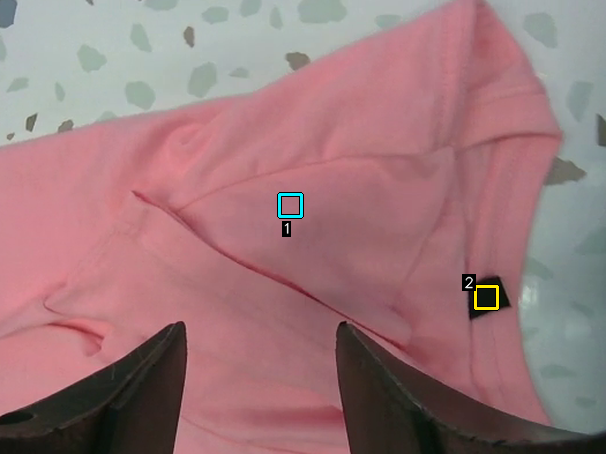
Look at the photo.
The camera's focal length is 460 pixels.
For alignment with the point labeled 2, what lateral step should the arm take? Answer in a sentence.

The left/right gap between the gripper fingers and the point labeled 2 measures 98 millimetres right.

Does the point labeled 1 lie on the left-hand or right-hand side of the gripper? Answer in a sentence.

Relative to my fingers, the point labeled 1 is on my right.

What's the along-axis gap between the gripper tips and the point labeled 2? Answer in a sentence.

To be level with the point labeled 2, the gripper must still advance 39 millimetres.

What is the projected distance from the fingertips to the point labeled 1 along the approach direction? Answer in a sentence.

Counting only the direction the gripper points, the point labeled 1 is ahead of the jaw tips by 78 millimetres.

